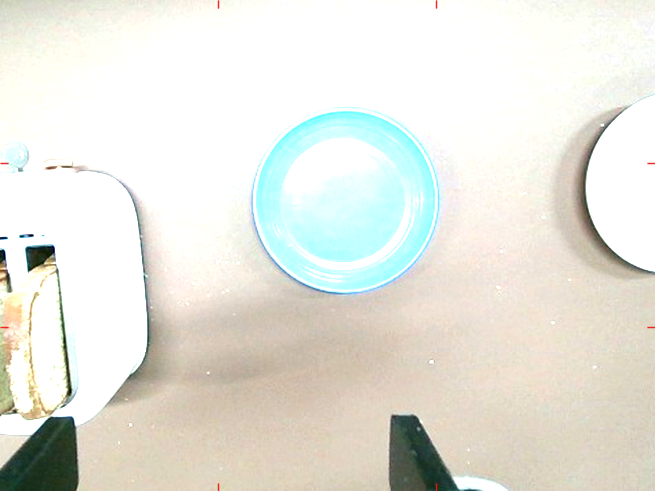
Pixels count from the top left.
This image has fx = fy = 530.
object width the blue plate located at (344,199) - 19.9 cm.
